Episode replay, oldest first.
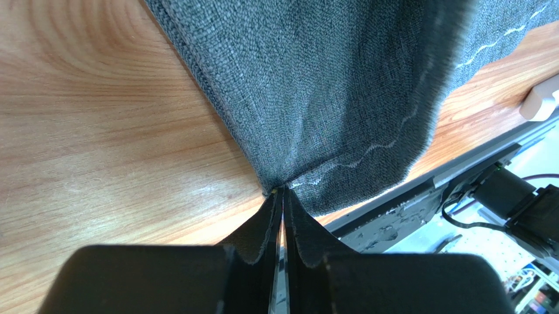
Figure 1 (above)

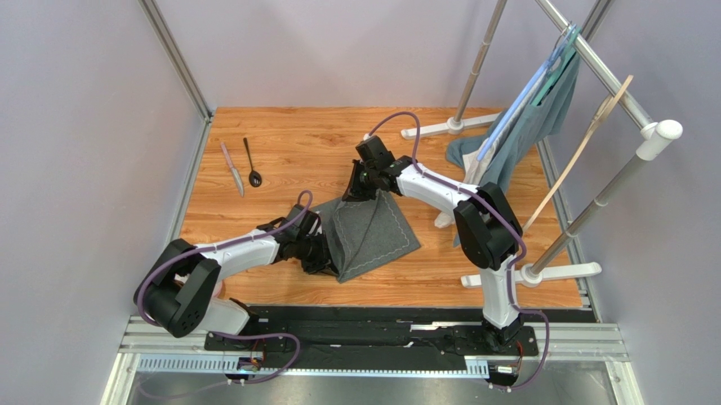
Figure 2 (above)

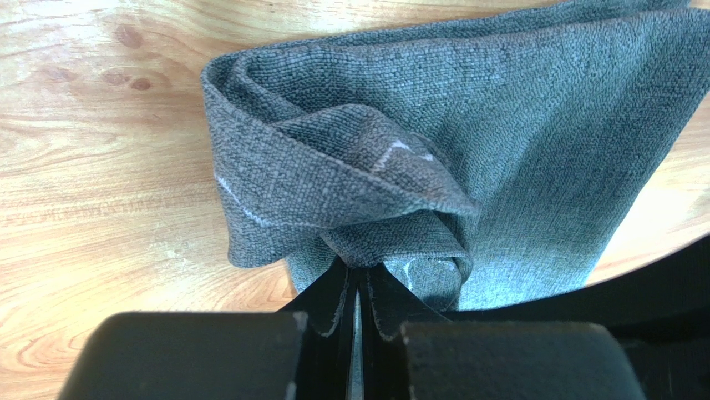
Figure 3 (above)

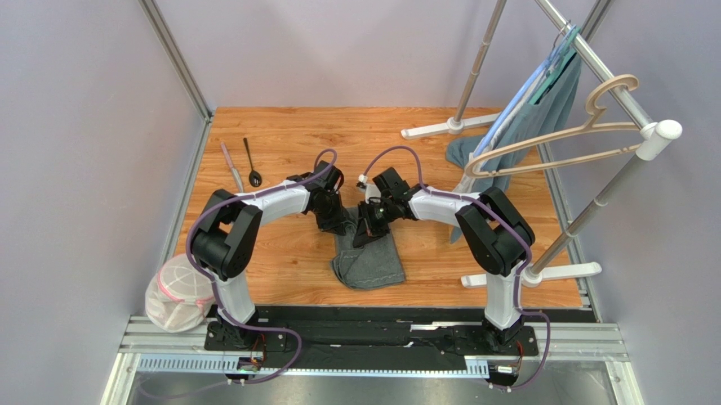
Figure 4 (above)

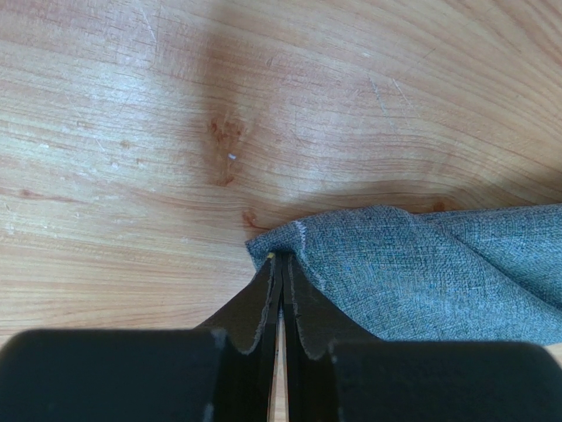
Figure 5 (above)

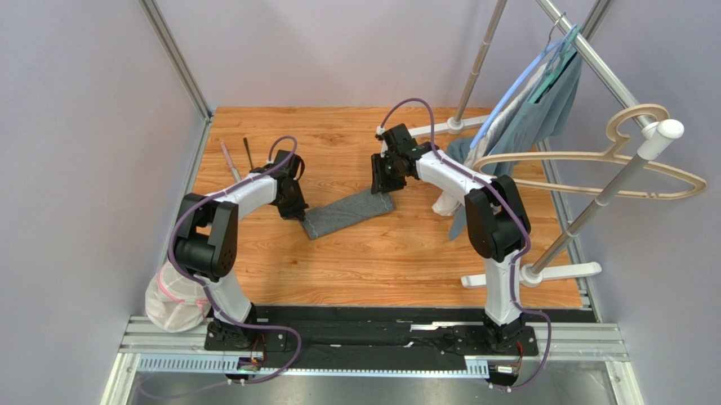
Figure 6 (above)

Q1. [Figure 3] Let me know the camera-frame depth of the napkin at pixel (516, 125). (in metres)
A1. 0.135

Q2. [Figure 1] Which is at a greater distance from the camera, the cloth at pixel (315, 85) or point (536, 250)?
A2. point (536, 250)

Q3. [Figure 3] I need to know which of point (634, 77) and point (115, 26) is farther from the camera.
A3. point (634, 77)

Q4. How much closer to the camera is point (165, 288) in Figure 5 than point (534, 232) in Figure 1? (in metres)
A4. 0.202

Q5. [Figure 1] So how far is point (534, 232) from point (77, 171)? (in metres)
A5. 0.484

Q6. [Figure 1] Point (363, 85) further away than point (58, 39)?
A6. yes

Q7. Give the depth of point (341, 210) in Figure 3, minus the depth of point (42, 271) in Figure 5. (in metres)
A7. -0.038

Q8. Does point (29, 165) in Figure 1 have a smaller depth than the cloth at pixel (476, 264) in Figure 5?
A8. yes

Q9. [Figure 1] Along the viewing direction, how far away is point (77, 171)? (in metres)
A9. 0.091

